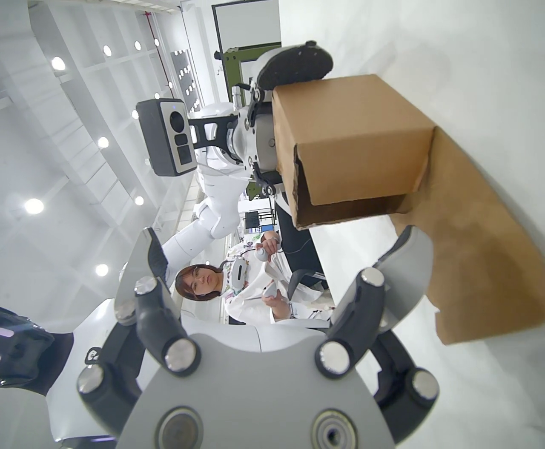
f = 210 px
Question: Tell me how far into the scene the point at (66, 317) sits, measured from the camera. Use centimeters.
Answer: ~329.7 centimeters

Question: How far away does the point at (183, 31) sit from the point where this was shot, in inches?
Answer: ~213.8 inches

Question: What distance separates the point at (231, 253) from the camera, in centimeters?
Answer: ~116.1 centimeters

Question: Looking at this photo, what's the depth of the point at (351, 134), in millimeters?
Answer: ~106 millimeters

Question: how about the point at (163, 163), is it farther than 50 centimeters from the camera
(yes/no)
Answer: No

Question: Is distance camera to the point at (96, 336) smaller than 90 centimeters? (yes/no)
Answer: Yes

